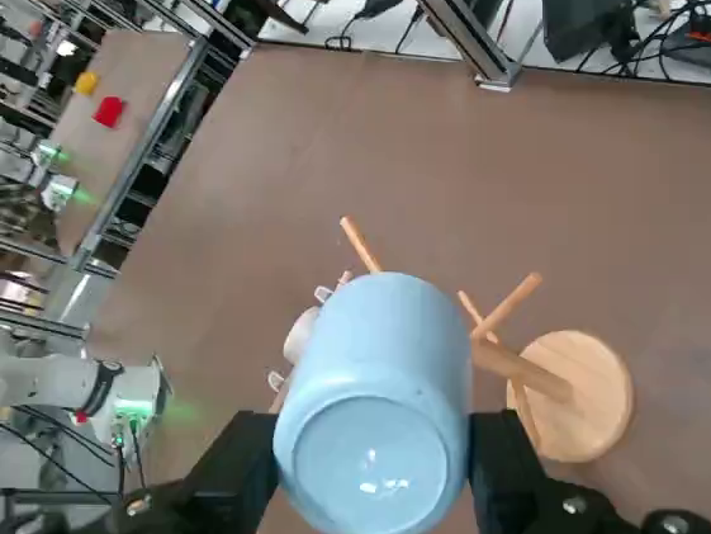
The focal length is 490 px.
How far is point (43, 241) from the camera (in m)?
2.755
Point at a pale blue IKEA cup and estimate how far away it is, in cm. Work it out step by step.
Position in the image: (370, 439)
Edges: (283, 403), (468, 414)
Size in pixels = √((468 − 283)² + (414 − 403)²) = 185 px
Actual size ≈ 4.6 cm
Distance from the camera = focal length × actual size / size in pixels = 490 × 4.6 / 185 = 12.2 cm
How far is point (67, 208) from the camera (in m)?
2.687
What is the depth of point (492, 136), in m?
0.814
